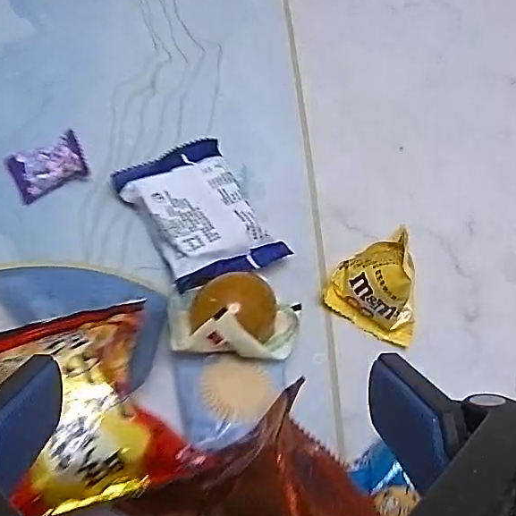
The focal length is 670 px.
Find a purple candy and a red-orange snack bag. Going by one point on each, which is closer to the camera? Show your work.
Purple candy: at (37, 170), depth ≈ 35.1 cm
Red-orange snack bag: at (106, 448), depth ≈ 24.6 cm
Compare the depths: 24.6 < 35.1
Closer to the camera: red-orange snack bag
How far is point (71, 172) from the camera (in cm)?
35.6
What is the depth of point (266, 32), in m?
0.437
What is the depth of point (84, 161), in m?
0.360
